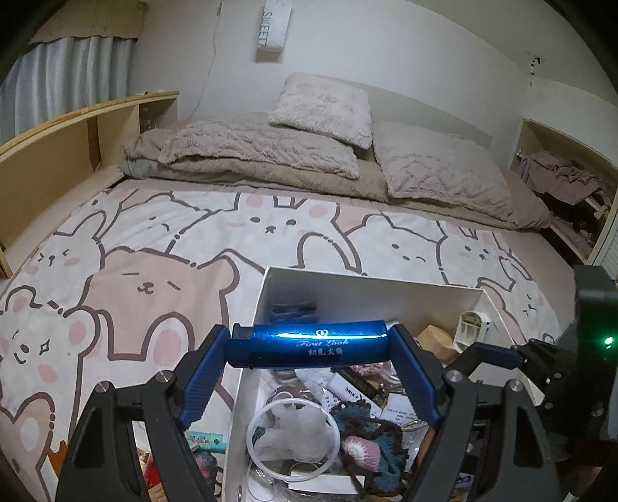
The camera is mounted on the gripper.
Q1. Estimate depth: the surface at (308, 221). Measure in millimetres.
A1. 559

Q2. What distance separates the surface at (149, 287) from the camera (millimetres)?
A2. 343

Q3. Does the surface at (224, 309) lie farther from the camera than the surface at (348, 414)?
A3. yes

Q4. I'm trying to tell which is farther from the camera, the surface at (320, 66) or the surface at (257, 222).
A4. surface at (320, 66)

Q5. Distance of the surface at (383, 430) from the lens (millimetres)?
A5. 178

